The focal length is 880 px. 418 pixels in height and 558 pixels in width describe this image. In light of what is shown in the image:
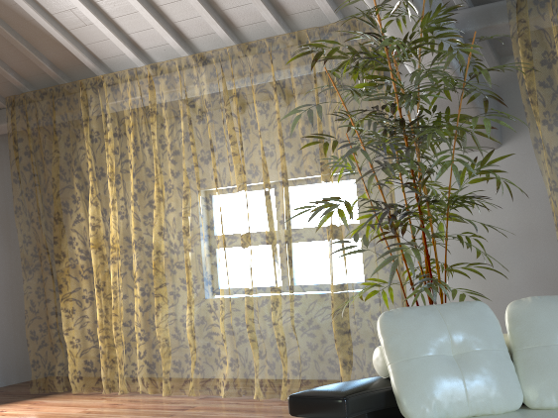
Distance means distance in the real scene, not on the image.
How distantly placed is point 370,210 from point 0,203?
4.73m

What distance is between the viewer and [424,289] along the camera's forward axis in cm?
426

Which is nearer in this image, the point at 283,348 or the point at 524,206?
the point at 524,206

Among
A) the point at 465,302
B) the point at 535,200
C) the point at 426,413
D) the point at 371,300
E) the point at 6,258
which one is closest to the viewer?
the point at 426,413

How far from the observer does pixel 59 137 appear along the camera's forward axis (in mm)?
17574

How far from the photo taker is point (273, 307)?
2025 centimetres

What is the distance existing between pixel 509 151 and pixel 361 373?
7454mm

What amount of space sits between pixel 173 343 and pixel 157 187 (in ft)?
28.3

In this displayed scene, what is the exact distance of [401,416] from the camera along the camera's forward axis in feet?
11.3

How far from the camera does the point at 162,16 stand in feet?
21.1

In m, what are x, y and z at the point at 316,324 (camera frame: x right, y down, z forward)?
(0.59, 1.83, 14.09)

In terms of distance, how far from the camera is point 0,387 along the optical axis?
25.7 ft

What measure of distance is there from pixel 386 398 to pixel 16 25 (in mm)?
4783

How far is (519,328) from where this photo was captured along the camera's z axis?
346cm

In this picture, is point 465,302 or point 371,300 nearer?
point 465,302

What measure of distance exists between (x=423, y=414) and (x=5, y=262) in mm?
5727

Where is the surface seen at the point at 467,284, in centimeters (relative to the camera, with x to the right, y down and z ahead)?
(135, 55, 649)

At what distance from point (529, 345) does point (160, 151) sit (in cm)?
1334

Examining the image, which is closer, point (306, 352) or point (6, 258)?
point (6, 258)

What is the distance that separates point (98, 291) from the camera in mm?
24969

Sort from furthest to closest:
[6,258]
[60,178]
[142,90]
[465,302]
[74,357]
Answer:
[74,357] → [60,178] → [142,90] → [6,258] → [465,302]

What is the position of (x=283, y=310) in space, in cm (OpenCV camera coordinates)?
(7, 162, 1417)

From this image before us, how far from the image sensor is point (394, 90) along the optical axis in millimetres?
4500
